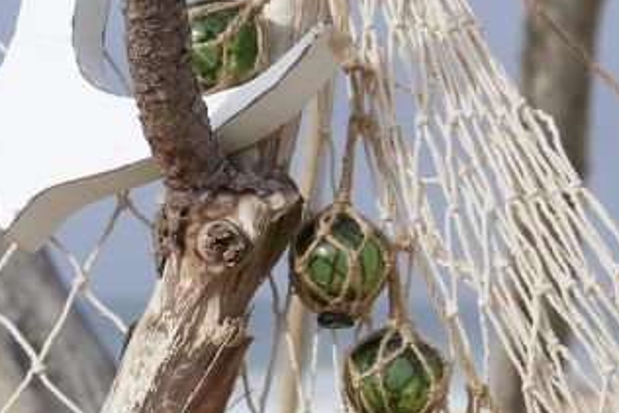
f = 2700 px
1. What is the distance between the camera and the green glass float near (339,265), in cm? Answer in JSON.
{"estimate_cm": 111.1}
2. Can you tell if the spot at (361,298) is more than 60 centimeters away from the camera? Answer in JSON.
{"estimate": true}
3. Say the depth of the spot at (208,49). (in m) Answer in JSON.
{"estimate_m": 1.116}
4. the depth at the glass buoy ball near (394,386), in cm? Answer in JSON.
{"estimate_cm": 112.2}
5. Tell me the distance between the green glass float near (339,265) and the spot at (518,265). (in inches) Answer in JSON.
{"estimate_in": 3.6}
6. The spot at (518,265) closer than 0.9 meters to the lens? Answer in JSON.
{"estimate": false}
